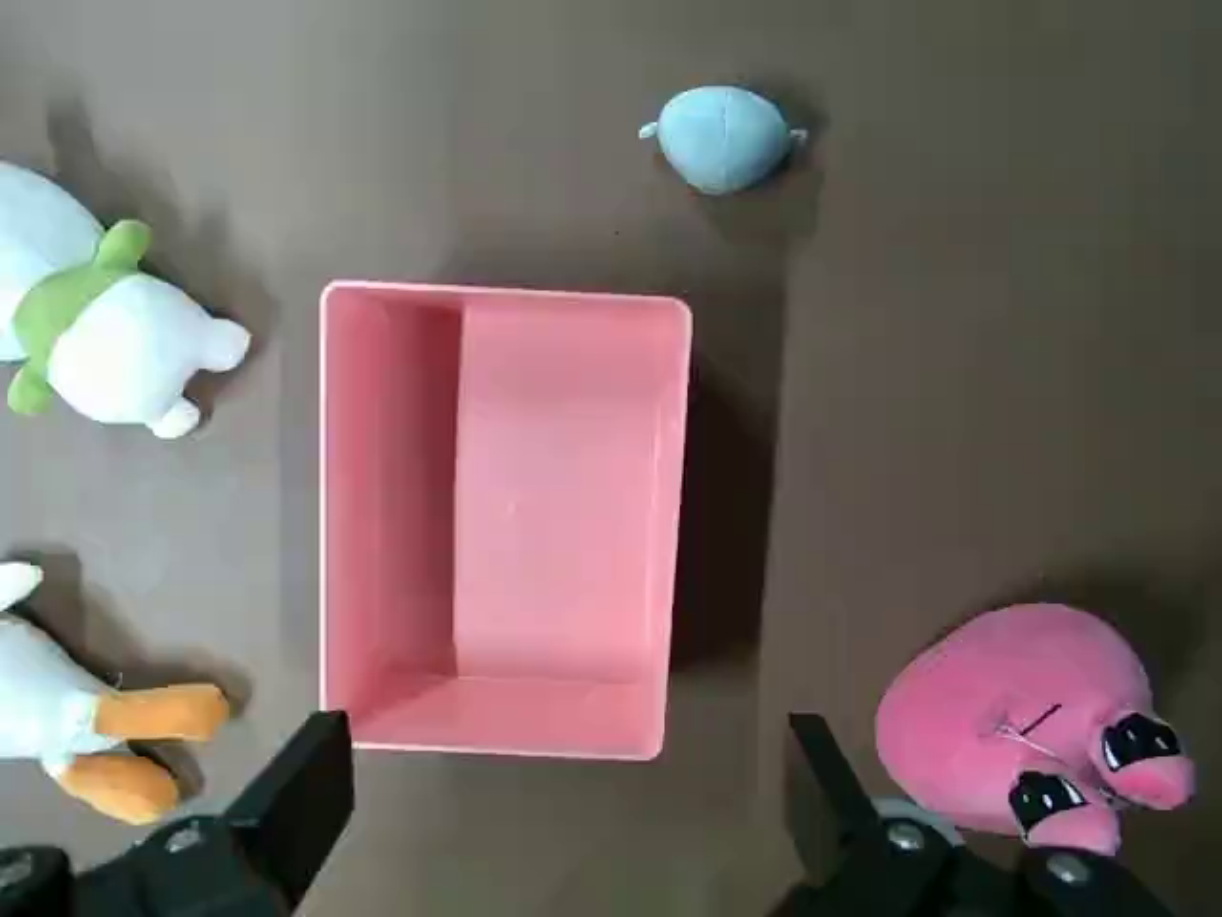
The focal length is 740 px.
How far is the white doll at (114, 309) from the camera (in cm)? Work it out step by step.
Physical span ≈ 14.1 cm
Endpoints: (95, 420), (130, 220)
Apparent span = √((130 - 95)² + (420 - 220)²) = 203 px
Distance from the camera = focal length · physical span / apparent span = 740 · 14.1 / 203 = 51.4 cm
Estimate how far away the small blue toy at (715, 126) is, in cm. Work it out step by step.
Physical span ≈ 8.0 cm
Endpoints: (681, 93), (765, 174)
Apparent span = √((765 - 681)² + (174 - 93)²) = 117 px
Distance from the camera = focal length · physical span / apparent span = 740 · 8.0 / 117 = 50.6 cm
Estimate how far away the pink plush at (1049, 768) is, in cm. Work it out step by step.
Physical span ≈ 18.0 cm
Endpoints: (956, 631), (1107, 852)
Apparent span = √((1107 - 956)² + (852 - 631)²) = 268 px
Distance from the camera = focal length · physical span / apparent span = 740 · 18.0 / 268 = 49.7 cm
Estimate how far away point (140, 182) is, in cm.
56.3
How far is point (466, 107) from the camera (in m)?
0.557
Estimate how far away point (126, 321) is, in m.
0.494
